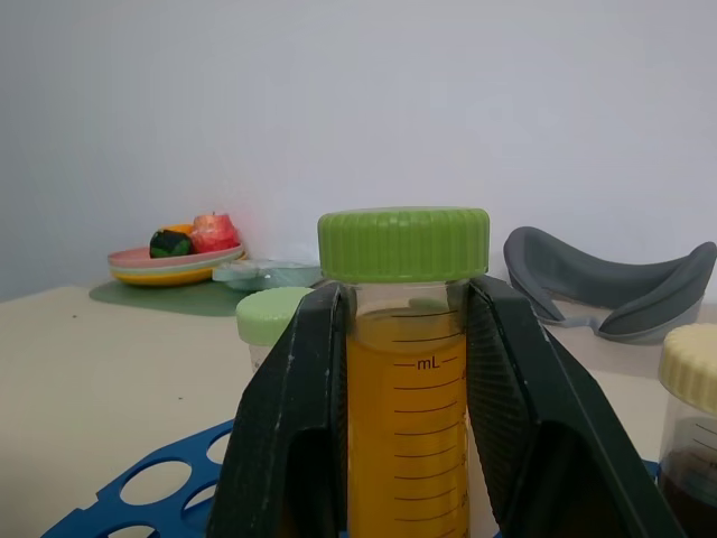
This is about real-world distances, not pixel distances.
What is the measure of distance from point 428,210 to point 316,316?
0.092 feet

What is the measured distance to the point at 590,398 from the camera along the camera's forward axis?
60 millimetres

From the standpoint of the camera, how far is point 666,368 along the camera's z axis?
123mm

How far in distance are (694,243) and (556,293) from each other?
0.445 feet

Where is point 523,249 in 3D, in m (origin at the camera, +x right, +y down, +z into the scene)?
(0.176, -0.019, 0.459)

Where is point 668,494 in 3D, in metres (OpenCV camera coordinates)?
(0.092, 0.066, 0.128)

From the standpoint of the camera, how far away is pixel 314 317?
0.079m

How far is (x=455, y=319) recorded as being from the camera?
8.8 cm

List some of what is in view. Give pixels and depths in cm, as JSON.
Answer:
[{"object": "green cap", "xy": [403, 247], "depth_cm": 7.9}]

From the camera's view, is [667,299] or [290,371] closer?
[290,371]

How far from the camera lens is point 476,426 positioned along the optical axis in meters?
0.088

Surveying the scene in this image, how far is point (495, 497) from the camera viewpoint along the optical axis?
0.074 meters

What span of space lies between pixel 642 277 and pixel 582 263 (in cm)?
5.6

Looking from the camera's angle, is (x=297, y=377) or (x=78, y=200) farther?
(x=78, y=200)

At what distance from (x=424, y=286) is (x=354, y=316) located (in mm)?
16

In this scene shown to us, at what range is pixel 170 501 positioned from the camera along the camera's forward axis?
150mm

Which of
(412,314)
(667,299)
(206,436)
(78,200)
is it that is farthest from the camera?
(78,200)

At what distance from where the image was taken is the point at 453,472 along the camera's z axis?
9.5 centimetres
